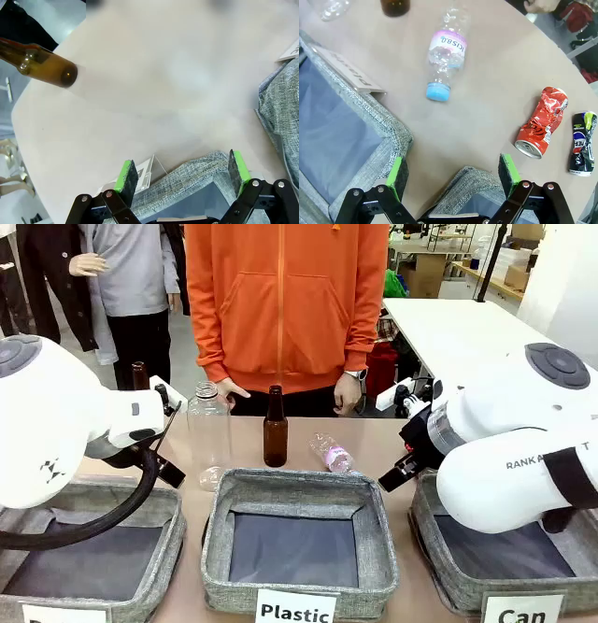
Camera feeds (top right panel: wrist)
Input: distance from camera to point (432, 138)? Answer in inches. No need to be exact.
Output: Approx. 10 inches.
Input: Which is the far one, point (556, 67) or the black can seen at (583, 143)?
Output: Point (556, 67).
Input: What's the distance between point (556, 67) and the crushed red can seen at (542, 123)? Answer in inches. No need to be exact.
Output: Approx. 6 inches.
